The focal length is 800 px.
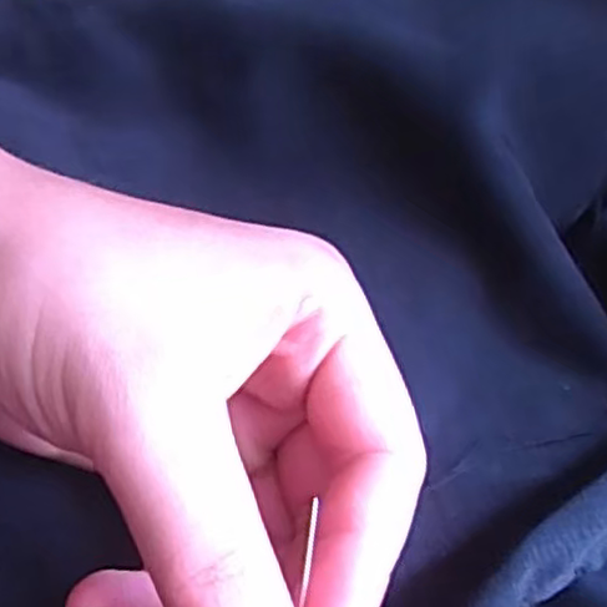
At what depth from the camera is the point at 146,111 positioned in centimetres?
25.1

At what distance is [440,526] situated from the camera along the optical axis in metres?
0.217

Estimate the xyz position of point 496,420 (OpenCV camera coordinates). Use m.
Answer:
(0.054, 0.033, 0.238)

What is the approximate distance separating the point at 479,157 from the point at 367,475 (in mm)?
117

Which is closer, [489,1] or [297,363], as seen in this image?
[297,363]

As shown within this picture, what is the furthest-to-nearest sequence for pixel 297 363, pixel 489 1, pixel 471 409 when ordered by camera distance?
pixel 489 1
pixel 471 409
pixel 297 363

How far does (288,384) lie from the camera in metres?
0.170

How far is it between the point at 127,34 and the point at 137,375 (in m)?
0.157

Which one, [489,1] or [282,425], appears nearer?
[282,425]

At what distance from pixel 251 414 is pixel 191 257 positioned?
0.143 ft

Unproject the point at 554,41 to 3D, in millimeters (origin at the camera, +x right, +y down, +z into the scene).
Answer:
(75, -80, 253)

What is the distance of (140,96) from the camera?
0.820ft

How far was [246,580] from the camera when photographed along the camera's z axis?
0.138m

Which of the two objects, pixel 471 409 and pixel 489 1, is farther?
pixel 489 1

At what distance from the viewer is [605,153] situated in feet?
0.874

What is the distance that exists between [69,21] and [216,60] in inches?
1.92

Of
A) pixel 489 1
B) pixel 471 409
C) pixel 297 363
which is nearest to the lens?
pixel 297 363

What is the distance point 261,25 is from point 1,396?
6.19 inches

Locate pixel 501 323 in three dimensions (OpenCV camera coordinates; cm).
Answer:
(5.8, 0.6, 24.7)

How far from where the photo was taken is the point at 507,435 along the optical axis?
237 mm

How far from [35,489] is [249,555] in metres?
0.079

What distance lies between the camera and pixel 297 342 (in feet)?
0.544

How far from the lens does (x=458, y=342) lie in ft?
0.803
